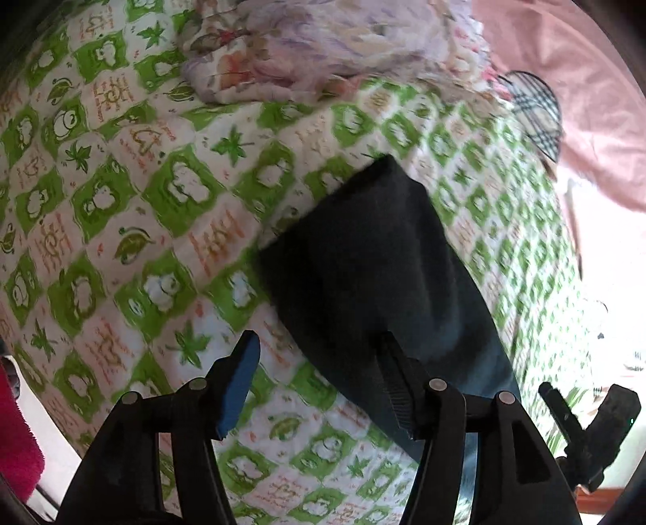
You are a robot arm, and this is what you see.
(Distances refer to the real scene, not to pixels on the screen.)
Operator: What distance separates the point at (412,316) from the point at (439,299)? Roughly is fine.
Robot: 3 cm
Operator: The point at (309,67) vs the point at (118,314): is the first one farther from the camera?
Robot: Yep
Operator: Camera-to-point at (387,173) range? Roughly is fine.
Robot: 15 cm
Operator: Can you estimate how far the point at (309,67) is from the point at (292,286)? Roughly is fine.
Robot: 16 cm
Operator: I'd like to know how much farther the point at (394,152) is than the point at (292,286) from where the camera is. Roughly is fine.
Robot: 5 cm
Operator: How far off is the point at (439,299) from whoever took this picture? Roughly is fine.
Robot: 16 cm
